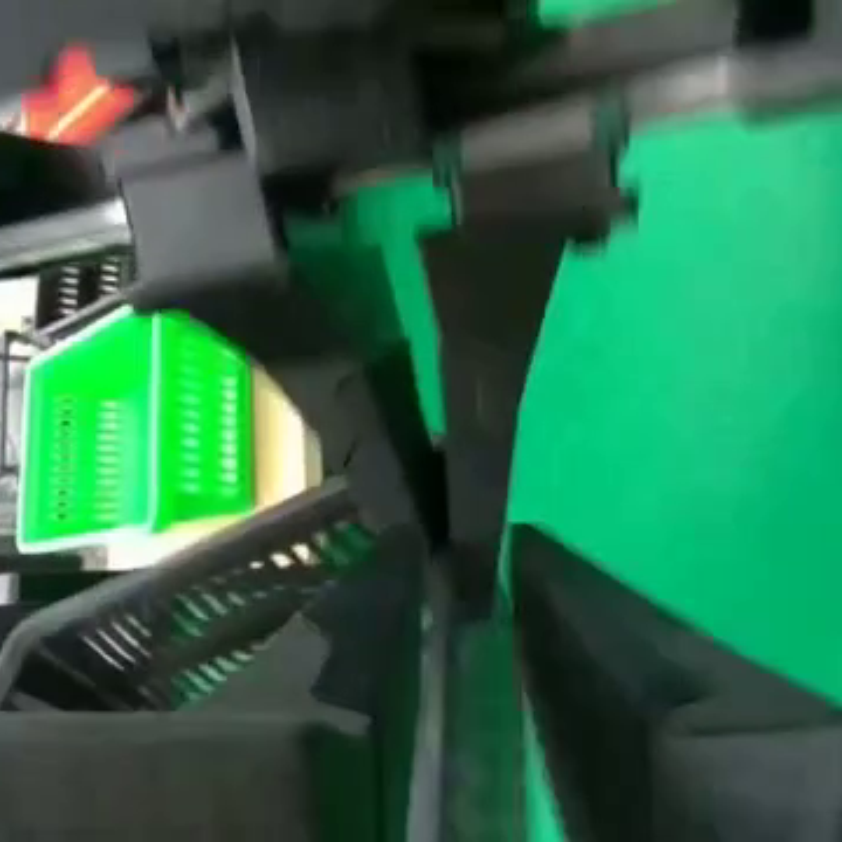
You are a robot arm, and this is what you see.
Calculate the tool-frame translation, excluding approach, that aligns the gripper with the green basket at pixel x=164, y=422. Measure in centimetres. left by 11.8, down by 5.8
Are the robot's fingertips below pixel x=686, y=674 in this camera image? no
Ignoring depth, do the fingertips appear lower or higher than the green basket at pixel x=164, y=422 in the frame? lower
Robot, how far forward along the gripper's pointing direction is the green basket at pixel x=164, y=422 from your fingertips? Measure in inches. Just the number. 8.9
